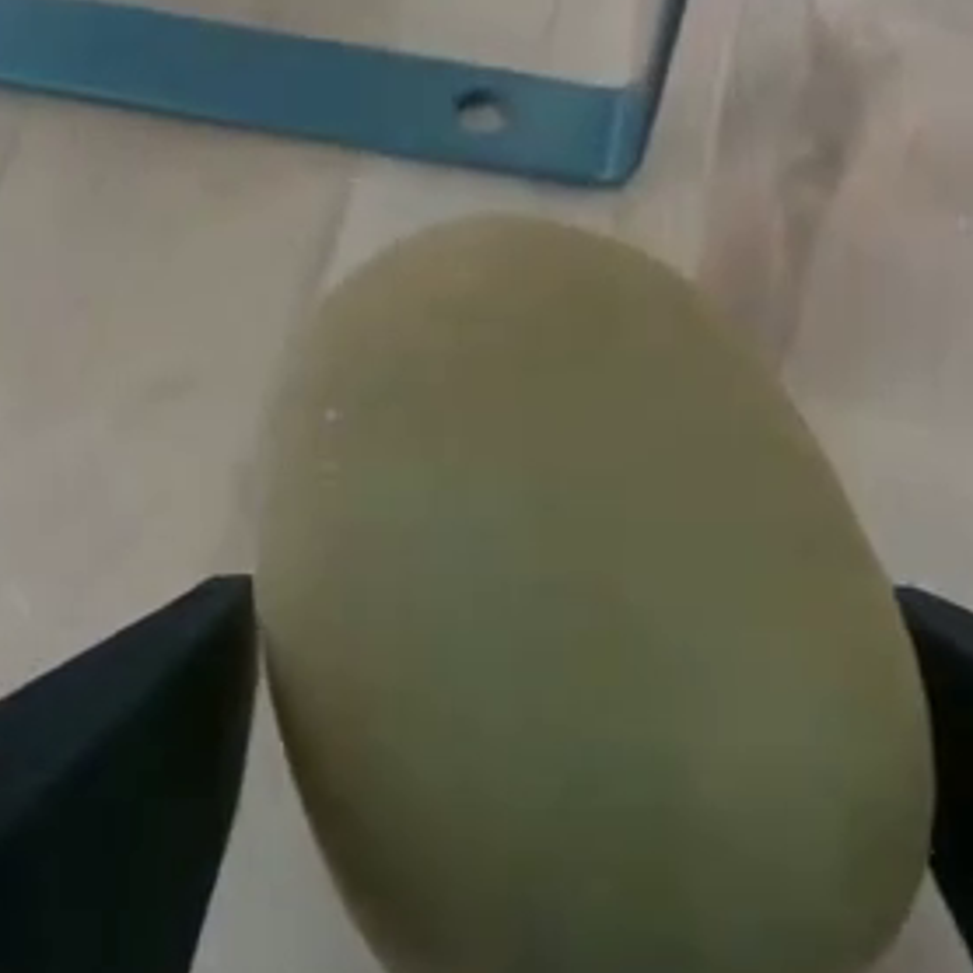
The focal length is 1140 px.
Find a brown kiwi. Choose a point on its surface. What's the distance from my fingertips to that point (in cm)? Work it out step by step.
Where the fingertips would meet: at (566, 628), depth ≈ 11.0 cm
Brown kiwi: at (593, 631), depth ≈ 7.6 cm
Ahead = object depth - fingertip depth = 7.6 - 11.0 = -3.4 cm
Right of the fingertips ≈ -0.1 cm
Down from the fingertips ≈ -0.5 cm
Distance = sqrt(ahead^2 + right^2 + down^2) = sqrt((-3.4)^2 + (-0.1)^2 + (-0.5)^2) = 3.4 cm
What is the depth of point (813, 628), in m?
0.078
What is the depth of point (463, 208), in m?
0.142
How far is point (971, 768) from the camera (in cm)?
8.9
